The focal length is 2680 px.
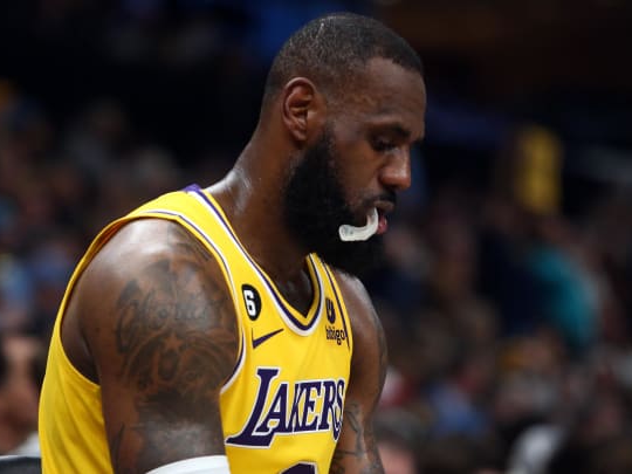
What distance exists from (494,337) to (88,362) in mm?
15801

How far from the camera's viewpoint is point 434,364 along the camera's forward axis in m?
17.7

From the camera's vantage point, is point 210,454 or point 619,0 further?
point 619,0

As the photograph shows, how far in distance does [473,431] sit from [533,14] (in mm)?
14389

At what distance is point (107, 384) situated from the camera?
4937 mm

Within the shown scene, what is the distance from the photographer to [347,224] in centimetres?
555

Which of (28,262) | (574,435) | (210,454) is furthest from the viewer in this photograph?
(28,262)

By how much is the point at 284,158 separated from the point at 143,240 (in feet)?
1.83

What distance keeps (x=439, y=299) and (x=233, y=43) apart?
11.4 feet

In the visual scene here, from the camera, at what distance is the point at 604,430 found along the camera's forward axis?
1547 cm

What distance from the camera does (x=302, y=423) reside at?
5.59 m

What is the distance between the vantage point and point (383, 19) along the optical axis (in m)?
27.9

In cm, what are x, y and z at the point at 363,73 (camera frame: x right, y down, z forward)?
(10, -33, 539)

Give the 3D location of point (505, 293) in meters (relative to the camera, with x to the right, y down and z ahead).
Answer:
(1.63, 0.48, 23.09)

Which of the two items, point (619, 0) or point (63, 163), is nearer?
point (63, 163)

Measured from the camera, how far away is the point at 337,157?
17.8 ft

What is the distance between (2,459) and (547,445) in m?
8.71

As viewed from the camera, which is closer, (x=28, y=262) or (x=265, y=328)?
(x=265, y=328)

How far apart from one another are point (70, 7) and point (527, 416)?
6454 mm

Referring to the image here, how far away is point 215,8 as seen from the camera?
23.8 m

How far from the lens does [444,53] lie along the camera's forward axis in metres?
32.6

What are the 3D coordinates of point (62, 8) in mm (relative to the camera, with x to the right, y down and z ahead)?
(-1949, -1756, 20601)

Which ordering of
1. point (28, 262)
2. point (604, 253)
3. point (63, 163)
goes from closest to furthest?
1. point (28, 262)
2. point (63, 163)
3. point (604, 253)
